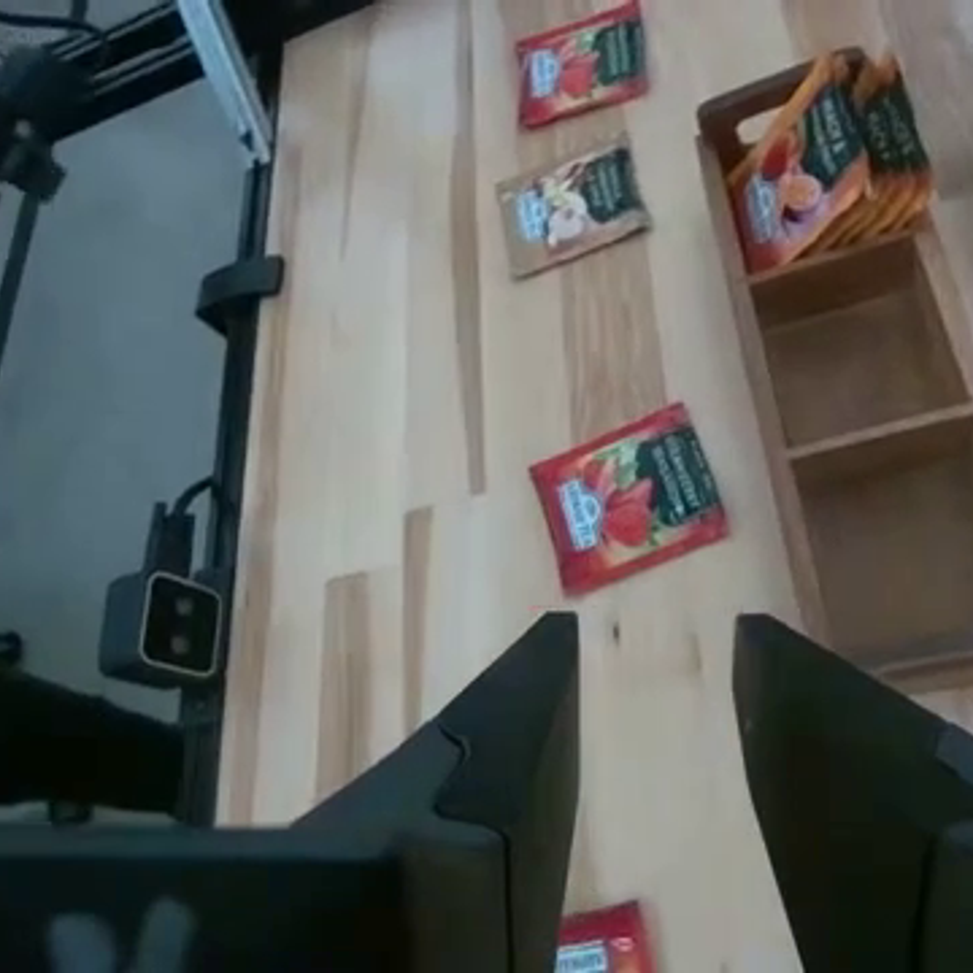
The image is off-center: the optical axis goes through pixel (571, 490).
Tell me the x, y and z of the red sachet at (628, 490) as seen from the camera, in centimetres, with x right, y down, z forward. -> (2.4, -0.1, 37.8)
